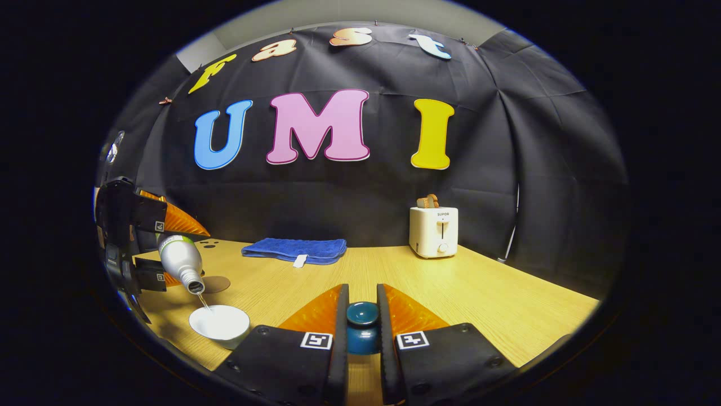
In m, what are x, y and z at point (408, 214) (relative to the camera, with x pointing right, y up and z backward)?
(0.188, -0.029, -0.702)

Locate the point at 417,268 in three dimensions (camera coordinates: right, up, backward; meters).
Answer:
(0.154, -0.186, -0.454)

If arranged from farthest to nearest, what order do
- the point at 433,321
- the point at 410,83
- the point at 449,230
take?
the point at 410,83 → the point at 449,230 → the point at 433,321

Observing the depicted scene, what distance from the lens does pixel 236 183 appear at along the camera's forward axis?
60.7 centimetres

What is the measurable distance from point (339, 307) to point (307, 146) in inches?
24.49

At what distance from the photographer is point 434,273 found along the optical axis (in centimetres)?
39.9

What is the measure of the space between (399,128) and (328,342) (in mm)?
687

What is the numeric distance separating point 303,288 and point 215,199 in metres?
0.630

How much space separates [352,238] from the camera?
71.6 centimetres

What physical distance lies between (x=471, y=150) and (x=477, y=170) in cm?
8.7

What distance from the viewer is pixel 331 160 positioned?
2.052 feet

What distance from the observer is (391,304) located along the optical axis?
0.345ft

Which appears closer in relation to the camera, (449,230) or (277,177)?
(449,230)

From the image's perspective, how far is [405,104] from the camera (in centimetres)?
56.0

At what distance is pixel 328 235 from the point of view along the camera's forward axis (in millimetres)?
707

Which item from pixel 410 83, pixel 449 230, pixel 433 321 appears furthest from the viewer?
pixel 410 83

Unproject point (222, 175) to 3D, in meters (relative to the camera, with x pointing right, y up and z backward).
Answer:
(-0.579, 0.157, -0.578)

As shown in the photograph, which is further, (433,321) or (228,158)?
(228,158)

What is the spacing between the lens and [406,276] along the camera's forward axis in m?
0.403

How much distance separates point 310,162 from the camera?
62.1cm

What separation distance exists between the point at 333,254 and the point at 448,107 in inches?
29.41

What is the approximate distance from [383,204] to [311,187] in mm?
281

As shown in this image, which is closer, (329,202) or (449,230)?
(449,230)
